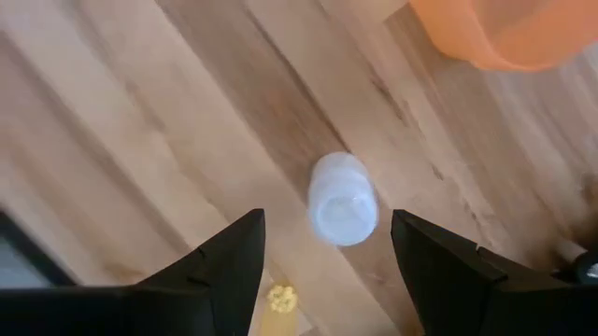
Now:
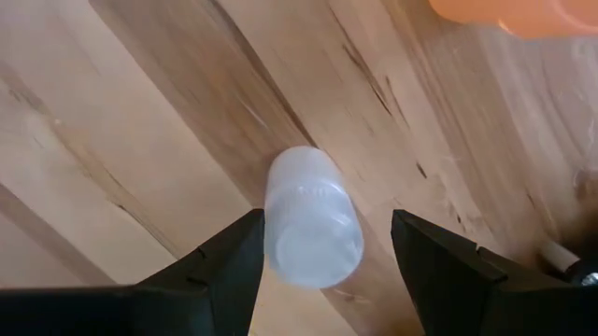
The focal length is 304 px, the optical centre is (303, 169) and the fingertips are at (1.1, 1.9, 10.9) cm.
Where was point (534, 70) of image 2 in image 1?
[531, 94]
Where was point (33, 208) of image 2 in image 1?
[150, 199]
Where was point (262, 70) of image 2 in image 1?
[309, 96]
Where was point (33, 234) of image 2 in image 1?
[148, 219]
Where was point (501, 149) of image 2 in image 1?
[507, 157]
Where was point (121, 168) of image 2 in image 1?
[210, 170]
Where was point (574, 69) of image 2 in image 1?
[566, 91]
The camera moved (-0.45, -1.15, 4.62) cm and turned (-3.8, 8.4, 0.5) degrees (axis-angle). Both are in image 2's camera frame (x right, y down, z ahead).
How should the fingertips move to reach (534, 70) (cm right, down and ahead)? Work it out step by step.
Match in image 1: (531, 94)
Lens distortion: small
With the camera's turn undone = (531, 94) rotated by (3.8, -8.4, -0.5) degrees = (470, 78)
Parallax in x = 470 - 534 = -64 px
Pixels from centre = 470 - 303 = 167 px
Depth = (focal length × move right - pixels from centre × move ahead) / parallax = (304 × (-0.45) - 167 × 4.62) / (-64) = (-136.8 - 771.54) / (-64) = -908.34 / (-64) = 14.2 cm
Right of the camera = (x - centre x) × depth / focal length = (534 - 303) × 14.2 / 304 = 10.8 cm
Down from the camera = (y - centre y) × depth / focal length = (70 - 169) × 14.2 / 304 = -4.6 cm
Offset = (right, down, depth) - fingertips = (10.8, -4.6, 14.2) - (1.1, 1.9, 10.9) = (9.7, -6.5, 3.3) cm
Between the fingers? no
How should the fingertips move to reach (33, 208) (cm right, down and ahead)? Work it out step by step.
Match in image 1: (150, 199)
Lens distortion: small
With the camera's turn undone = (150, 199) rotated by (3.8, -8.4, -0.5) degrees = (90, 182)
Parallax in x = 90 - 33 = 57 px
Pixels from centre = 90 - 303 = -213 px
Depth = (focal length × move right - pixels from centre × move ahead) / parallax = (304 × (-0.45) - (-213) × 4.62) / 57 = (-136.8 - (-984.06)) / 57 = 847.26 / 57 = 14.9 cm
Right of the camera ≈ -13.5 cm
Down from the camera ≈ 2.0 cm
Offset = (right, down, depth) - fingertips = (-13.5, 2.0, 14.9) - (1.1, 1.9, 10.9) = (-14.6, 0.1, 4.0) cm
Between the fingers? no
